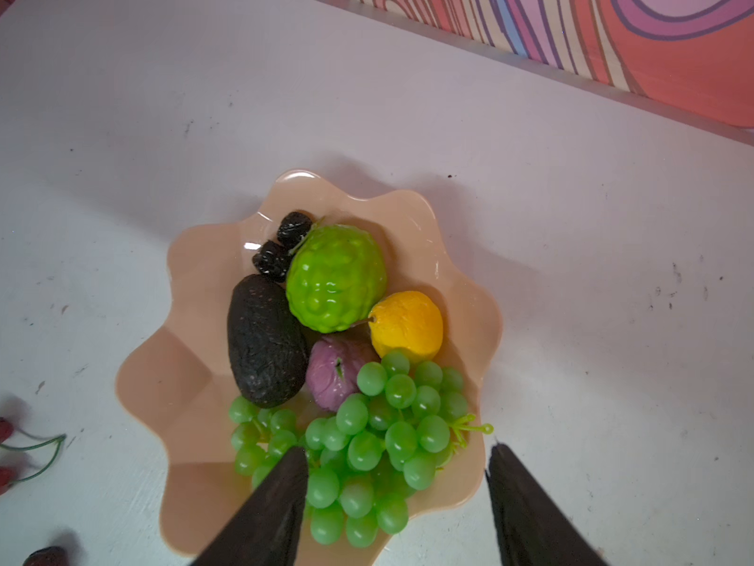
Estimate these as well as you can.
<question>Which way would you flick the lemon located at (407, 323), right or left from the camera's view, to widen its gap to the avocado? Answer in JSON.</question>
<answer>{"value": "right"}</answer>
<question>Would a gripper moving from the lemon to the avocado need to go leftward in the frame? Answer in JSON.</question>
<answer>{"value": "yes"}</answer>
